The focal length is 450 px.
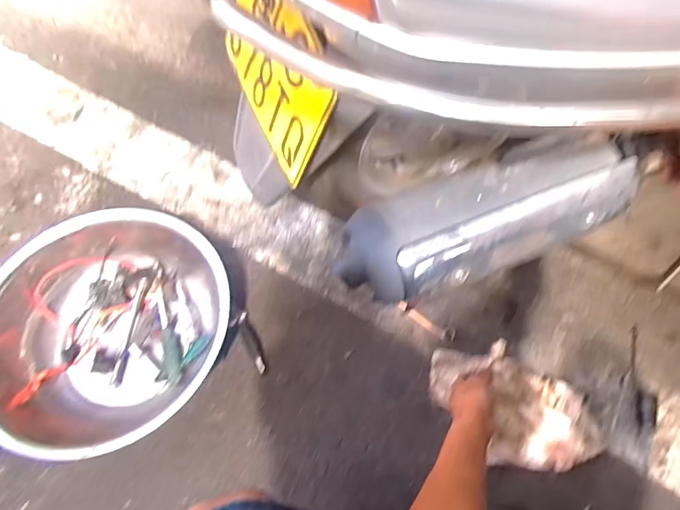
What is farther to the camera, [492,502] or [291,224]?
[291,224]

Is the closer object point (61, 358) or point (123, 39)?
point (61, 358)

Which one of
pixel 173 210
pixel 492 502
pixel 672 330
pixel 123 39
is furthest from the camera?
pixel 123 39

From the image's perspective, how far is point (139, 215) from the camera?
827 mm

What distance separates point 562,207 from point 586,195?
0.033 metres

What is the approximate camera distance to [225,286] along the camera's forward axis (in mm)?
694

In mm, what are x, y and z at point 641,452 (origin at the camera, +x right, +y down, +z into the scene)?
(471, 309, 672)

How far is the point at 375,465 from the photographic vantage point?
69.6 centimetres

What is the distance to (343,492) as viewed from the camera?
68.5cm

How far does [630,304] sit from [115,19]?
1276 mm

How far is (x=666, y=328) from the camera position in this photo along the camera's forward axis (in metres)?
0.754

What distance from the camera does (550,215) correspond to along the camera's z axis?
477 mm

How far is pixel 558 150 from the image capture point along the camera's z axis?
50.9 cm

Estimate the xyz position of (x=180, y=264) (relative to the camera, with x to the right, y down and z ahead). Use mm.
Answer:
(-272, 16, 804)

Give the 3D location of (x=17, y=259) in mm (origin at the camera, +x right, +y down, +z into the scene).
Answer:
(-501, 7, 752)

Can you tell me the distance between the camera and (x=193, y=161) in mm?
921

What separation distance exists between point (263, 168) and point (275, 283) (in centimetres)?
32.4

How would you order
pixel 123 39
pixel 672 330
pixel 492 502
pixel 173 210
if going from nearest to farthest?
pixel 492 502 < pixel 672 330 < pixel 173 210 < pixel 123 39

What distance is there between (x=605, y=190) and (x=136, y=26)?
1108 millimetres

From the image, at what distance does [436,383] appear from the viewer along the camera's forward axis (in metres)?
0.739

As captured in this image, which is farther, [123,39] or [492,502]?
[123,39]

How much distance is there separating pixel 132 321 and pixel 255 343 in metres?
0.213

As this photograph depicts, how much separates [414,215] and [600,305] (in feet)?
1.689
